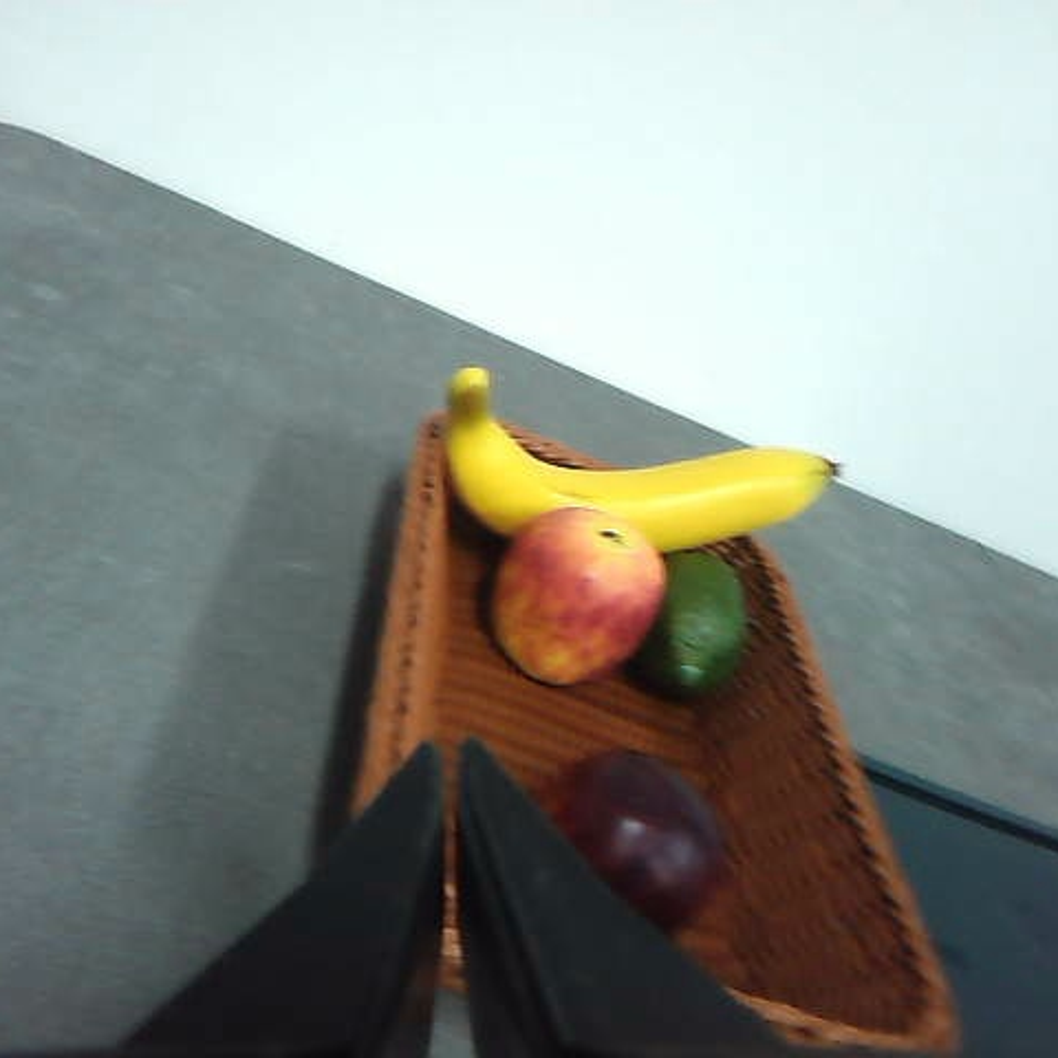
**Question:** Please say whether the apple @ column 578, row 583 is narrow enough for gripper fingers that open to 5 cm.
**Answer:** no

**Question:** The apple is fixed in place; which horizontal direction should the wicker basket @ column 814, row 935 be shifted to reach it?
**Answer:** left

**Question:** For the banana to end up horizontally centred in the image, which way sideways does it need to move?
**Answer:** left

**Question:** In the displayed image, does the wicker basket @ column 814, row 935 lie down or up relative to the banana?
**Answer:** down

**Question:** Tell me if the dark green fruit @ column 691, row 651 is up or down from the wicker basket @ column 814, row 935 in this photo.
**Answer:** up

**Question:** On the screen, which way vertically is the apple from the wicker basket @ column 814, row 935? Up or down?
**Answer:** up

